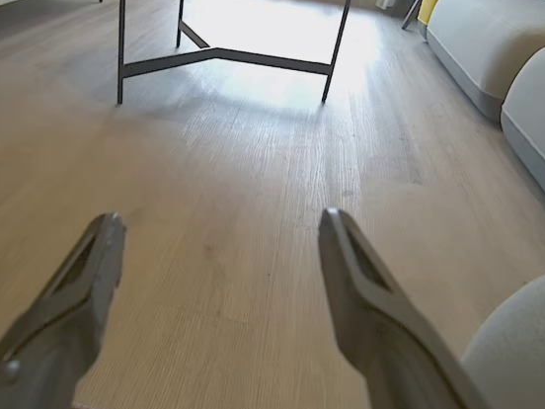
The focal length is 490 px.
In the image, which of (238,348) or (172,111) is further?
(172,111)

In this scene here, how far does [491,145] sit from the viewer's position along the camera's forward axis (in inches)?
60.88

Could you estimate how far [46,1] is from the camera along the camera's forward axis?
7.121ft

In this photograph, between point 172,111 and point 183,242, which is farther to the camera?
point 172,111

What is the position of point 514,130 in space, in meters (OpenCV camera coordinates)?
(0.682, -0.212, 1.452)

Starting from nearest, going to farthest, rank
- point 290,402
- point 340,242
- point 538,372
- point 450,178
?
point 340,242 → point 538,372 → point 290,402 → point 450,178

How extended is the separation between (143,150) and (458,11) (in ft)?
5.38

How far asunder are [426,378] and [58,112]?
4.462 feet

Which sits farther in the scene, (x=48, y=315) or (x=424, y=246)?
(x=424, y=246)

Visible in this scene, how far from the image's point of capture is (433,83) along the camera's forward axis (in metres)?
2.01

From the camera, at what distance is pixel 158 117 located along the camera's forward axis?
4.403ft

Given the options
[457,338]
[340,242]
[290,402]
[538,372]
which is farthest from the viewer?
[457,338]

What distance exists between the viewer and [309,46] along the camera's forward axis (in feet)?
7.03

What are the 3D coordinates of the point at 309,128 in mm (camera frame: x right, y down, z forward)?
(106, -222, 1439)

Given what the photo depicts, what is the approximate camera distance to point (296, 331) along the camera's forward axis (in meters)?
0.80

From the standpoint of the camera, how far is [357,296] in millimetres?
87

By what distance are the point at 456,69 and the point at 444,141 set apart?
0.64 meters

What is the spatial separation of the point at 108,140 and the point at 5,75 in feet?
1.75

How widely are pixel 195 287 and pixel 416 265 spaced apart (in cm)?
42.8

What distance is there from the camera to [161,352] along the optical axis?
2.340ft

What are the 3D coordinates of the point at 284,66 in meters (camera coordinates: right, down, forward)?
(0.041, -0.461, 1.614)

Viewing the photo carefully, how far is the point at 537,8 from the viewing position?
188.4 cm

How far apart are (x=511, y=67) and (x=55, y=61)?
1506 millimetres
